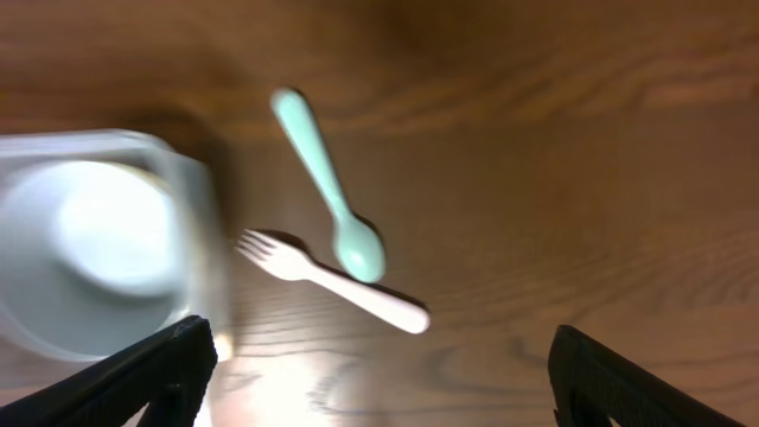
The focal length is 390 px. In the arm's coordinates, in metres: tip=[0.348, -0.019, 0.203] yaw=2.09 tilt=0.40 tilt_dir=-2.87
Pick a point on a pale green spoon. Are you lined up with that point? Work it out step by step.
Pale green spoon: pixel (357, 244)
Going straight down, the gripper lands at: (349, 247)
Offset right in the picture ≈ 0.005 m
Offset up in the picture ≈ 0.001 m
Picture right, in the arm's axes = (cos(yaw), sin(yaw)) = (cos(2.09), sin(2.09)) = (-0.496, 0.868)
Picture up, in the arm's axes = (-sin(yaw), cos(yaw)) = (-0.868, -0.496)
Move = offset right × picture right + offset up × picture up = 0.005 × (-0.496, 0.868) + 0.001 × (-0.868, -0.496) = (-0.003, 0.004) m
Target = tip + move = (0.348, -0.019) + (-0.003, 0.004) = (0.345, -0.015) m
Distance to move = √((-0.003)² + 0.004²) = 0.005 m
Lined up (within 0.02 m)? 0.005 < 0.02, so yes
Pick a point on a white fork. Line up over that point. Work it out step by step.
White fork: pixel (280, 259)
Going straight down, the gripper lands at: (349, 247)
Offset right in the picture ≈ -0.053 m
Offset up in the picture ≈ -0.010 m
Picture right, in the arm's axes = (cos(yaw), sin(yaw)) = (cos(2.09), sin(2.09)) = (-0.496, 0.868)
Picture up, in the arm's axes = (-sin(yaw), cos(yaw)) = (-0.868, -0.496)
Move = offset right × picture right + offset up × picture up = -0.053 × (-0.496, 0.868) + (-0.010) × (-0.868, -0.496) = (0.035, -0.041) m
Target = tip + move = (0.348, -0.019) + (0.035, -0.041) = (0.383, -0.060) m
Distance to move = √(0.035² + (-0.041)²) = 0.054 m
Lined up before the move (within 0.02 m)? 0.054 ≥ 0.02, so no
